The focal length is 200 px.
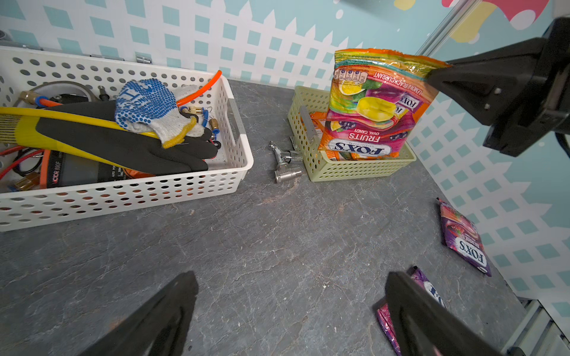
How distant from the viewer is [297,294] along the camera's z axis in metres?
0.31

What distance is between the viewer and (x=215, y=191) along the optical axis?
320 mm

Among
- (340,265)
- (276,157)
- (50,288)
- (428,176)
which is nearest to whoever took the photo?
(50,288)

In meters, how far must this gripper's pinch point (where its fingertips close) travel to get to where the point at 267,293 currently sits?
0.23

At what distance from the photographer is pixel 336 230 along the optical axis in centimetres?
39.6

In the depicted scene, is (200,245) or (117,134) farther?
(200,245)

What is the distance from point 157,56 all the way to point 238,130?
0.32 metres

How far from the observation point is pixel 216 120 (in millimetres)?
410

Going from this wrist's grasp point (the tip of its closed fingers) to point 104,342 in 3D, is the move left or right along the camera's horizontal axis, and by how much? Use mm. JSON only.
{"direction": "left", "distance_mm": 53}

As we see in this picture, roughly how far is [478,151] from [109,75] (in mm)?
923

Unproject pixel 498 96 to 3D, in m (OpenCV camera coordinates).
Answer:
(0.207, -0.070, 0.195)

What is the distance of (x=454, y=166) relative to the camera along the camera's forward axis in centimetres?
66.9

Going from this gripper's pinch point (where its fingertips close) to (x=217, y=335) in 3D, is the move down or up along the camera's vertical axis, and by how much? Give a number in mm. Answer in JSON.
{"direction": "down", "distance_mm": 138}

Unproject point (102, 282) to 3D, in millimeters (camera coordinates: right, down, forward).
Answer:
(-216, 121, 232)

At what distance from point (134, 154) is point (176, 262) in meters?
0.14

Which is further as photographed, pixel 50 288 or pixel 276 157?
pixel 276 157

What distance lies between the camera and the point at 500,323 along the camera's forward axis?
43.0cm

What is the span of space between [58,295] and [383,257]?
0.48 metres

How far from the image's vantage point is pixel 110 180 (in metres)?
0.25

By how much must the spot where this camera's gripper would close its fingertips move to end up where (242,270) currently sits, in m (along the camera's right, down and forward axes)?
(-0.067, 0.086, 0.199)

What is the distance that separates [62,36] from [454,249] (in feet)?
3.09

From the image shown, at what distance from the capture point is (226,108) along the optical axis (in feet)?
1.21

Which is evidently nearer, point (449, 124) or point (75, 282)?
point (75, 282)

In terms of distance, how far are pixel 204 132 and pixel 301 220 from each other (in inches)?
8.85

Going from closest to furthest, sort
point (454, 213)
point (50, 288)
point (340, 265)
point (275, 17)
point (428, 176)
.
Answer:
1. point (50, 288)
2. point (340, 265)
3. point (275, 17)
4. point (454, 213)
5. point (428, 176)

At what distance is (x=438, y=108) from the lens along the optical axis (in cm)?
70.4

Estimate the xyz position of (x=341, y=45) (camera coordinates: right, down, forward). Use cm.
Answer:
(16.1, -35.8, 60.1)
